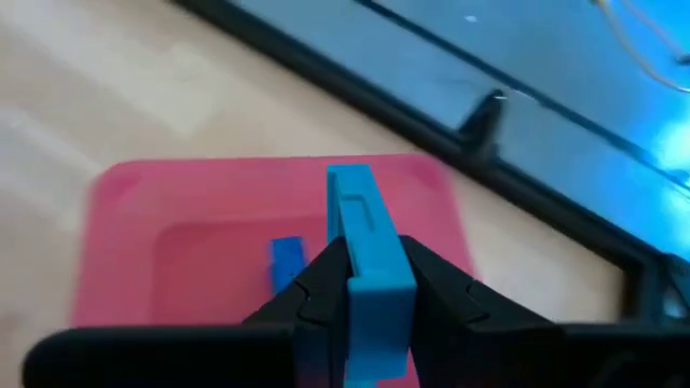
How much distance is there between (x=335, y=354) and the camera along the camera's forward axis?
2.72 inches

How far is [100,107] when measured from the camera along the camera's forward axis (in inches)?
9.94

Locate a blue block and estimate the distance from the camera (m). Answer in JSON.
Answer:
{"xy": [361, 232], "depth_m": 0.094}

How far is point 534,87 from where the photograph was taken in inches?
53.66

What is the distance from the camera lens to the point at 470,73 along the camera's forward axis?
133.9 centimetres

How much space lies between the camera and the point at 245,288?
0.727ft

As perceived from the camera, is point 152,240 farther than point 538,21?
No

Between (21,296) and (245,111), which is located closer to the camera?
(21,296)

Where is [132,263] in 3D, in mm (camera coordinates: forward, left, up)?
(214, 130, -44)

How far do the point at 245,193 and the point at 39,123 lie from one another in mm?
158

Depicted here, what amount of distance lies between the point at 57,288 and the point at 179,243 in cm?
6.8

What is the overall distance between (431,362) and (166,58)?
0.30m

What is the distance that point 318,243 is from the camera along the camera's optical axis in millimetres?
243

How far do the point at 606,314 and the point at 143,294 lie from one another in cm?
32.6

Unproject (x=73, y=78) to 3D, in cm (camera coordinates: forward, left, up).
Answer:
(25.8, 20.0, 8.4)

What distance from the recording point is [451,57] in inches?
52.54

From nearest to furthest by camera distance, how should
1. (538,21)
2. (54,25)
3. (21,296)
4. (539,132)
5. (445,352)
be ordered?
(445,352) < (21,296) < (54,25) < (539,132) < (538,21)

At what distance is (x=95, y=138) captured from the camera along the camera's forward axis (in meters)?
0.24
